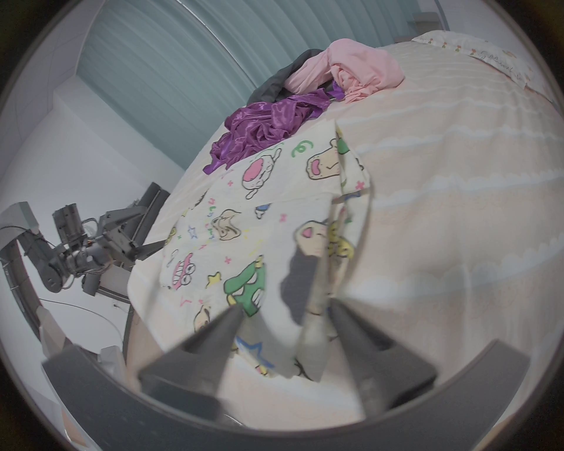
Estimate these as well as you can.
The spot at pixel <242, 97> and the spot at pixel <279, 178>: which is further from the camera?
The spot at pixel <242, 97>, it's more distant.

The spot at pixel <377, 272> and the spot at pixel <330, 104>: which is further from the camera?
The spot at pixel <330, 104>, it's more distant.

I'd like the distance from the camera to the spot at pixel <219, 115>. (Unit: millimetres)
Depth: 1309 millimetres.

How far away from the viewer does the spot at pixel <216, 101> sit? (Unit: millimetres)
Its depth is about 1175 millimetres.

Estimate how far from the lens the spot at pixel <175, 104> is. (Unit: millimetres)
Depth: 1159 millimetres.

